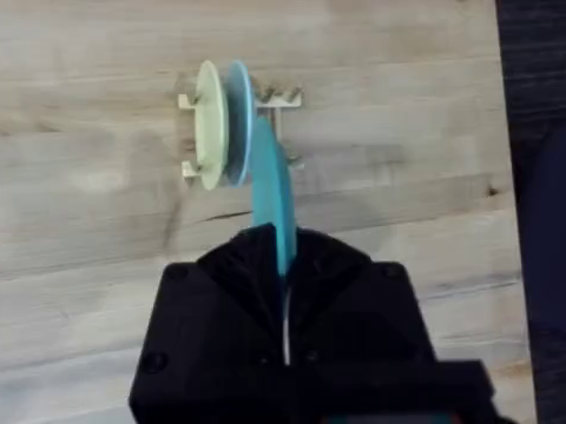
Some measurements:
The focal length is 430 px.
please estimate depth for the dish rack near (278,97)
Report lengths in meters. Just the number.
0.452
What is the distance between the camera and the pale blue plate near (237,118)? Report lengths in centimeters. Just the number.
35.6
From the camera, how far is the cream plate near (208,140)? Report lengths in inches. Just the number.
15.7
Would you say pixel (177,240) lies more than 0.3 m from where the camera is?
yes
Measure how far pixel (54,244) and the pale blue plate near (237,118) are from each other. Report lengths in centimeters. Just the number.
22.9
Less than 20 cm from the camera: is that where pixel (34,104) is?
no
